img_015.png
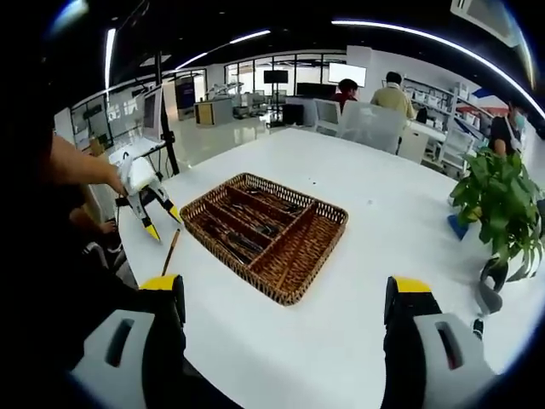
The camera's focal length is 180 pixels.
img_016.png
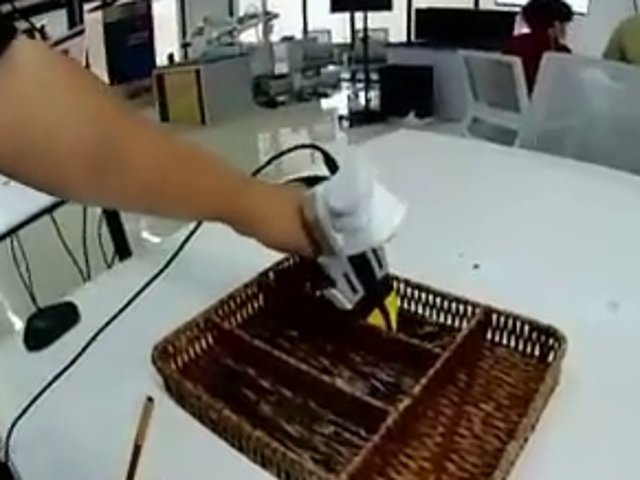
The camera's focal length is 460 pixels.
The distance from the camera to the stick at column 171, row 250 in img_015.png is 365 mm.
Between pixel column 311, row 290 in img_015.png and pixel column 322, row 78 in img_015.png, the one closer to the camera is pixel column 311, row 290 in img_015.png.
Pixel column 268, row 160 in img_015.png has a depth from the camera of 780 mm.
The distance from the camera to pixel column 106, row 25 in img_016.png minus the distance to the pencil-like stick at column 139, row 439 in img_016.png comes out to 5477 mm.
